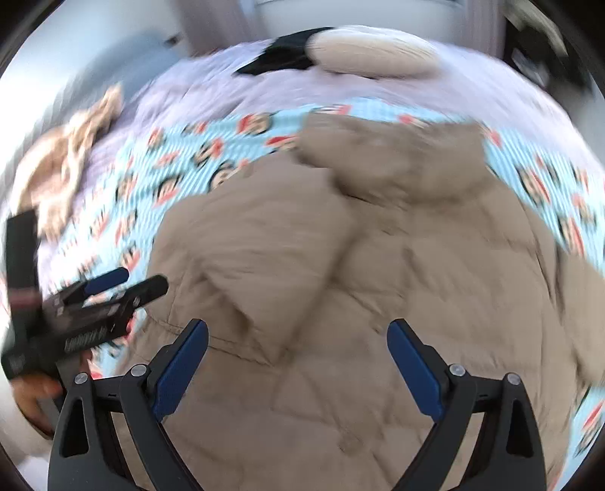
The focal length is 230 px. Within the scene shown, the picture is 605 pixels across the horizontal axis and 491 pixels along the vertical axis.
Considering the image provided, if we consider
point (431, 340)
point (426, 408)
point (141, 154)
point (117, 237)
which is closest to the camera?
point (426, 408)

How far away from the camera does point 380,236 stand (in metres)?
0.22

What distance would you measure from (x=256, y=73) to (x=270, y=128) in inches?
17.47

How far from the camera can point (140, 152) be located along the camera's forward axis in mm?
418

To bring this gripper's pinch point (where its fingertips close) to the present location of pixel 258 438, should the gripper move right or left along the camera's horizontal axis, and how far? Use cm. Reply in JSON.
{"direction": "left", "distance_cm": 3.0}

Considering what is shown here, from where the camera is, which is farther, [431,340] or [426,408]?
[431,340]

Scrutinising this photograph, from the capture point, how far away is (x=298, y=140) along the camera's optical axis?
26.0 cm

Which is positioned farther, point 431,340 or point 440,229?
point 440,229

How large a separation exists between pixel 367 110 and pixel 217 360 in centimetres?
42.0

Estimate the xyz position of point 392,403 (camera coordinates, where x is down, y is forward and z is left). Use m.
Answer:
(0.112, 0.140, -0.074)

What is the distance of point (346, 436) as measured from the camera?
0.13 meters

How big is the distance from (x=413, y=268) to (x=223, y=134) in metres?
0.40

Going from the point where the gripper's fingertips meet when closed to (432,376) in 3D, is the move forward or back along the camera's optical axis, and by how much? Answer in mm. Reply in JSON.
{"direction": "back", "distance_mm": 65}

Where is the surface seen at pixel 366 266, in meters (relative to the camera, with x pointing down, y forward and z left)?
(0.008, 0.206, -0.065)

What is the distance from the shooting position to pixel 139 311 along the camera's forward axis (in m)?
0.25

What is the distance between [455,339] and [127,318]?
255mm

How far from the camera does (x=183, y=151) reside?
0.39 m

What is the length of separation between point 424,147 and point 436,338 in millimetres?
194

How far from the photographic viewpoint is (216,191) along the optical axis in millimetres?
261

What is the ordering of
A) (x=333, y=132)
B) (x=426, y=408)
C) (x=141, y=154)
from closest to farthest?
(x=426, y=408) → (x=333, y=132) → (x=141, y=154)

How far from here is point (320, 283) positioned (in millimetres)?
192

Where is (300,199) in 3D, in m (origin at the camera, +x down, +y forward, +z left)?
(-0.061, 0.236, -0.004)

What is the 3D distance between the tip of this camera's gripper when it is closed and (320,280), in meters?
0.07

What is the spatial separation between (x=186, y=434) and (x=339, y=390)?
14.1cm

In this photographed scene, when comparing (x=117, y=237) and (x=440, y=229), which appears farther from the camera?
(x=117, y=237)

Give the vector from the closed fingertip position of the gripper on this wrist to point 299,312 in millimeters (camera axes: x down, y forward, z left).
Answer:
(9, 57, -2)

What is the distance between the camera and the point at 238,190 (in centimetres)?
25.1
